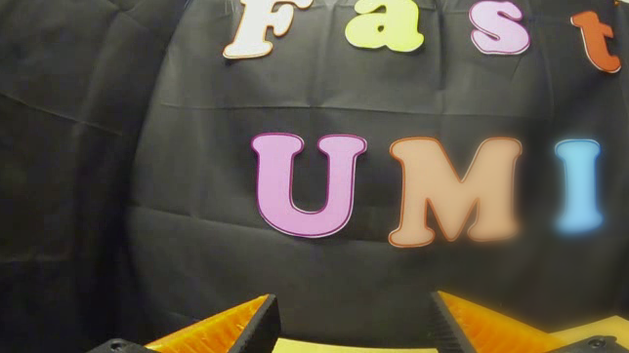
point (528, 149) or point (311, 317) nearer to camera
point (528, 149)

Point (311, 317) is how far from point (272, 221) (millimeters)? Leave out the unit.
297

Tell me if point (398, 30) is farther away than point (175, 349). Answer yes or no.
yes

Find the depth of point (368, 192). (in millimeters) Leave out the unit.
722

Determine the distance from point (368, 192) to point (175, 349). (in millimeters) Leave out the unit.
659

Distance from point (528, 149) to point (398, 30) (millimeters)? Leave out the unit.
521

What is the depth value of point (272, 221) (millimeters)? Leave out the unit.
774

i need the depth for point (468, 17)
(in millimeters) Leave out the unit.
704

